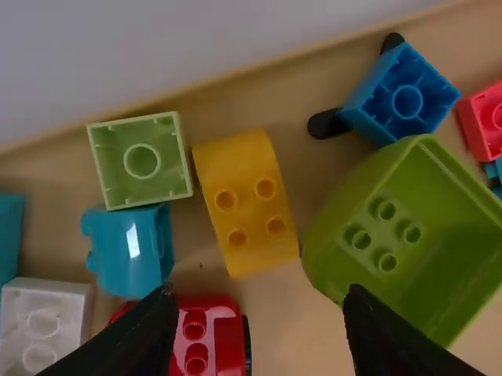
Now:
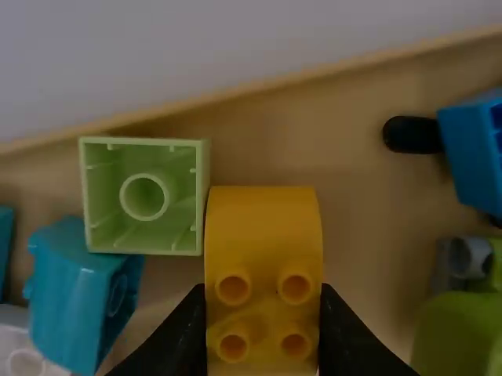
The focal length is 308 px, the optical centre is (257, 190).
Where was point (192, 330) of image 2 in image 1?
on the gripper
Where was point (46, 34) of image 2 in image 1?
[49, 56]
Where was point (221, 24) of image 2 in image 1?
[181, 40]
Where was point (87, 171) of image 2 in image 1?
[96, 148]
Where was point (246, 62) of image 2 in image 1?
[202, 66]
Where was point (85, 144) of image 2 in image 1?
[91, 129]
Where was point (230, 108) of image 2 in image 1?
[194, 100]
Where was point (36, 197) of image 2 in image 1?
[47, 183]
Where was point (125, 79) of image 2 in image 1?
[112, 85]
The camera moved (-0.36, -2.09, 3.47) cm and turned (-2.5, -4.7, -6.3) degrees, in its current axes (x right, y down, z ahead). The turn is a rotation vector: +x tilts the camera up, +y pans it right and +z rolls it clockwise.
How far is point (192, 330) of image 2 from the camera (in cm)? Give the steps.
Same point in image 1: it moves with the camera, so can't triangulate
Estimated depth ≈ 7.0 cm
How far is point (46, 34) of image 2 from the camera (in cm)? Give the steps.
Same point in image 1: (49, 56)
Lens distortion: small
With the camera's turn undone = (49, 56) rotated by (2.5, 4.7, 6.3) degrees = (96, 26)
Shift in x = 96 - 46 = 50 px
Pixels from centre = 96 - 257 = -161 px
Depth = (focal length · move right - pixels from centre · move ahead) / shift = (308 · (-0.36) - (-161) · 3.47) / 50 = (-110.88 - (-558.67)) / 50 = 447.79 / 50 = 9.0 cm
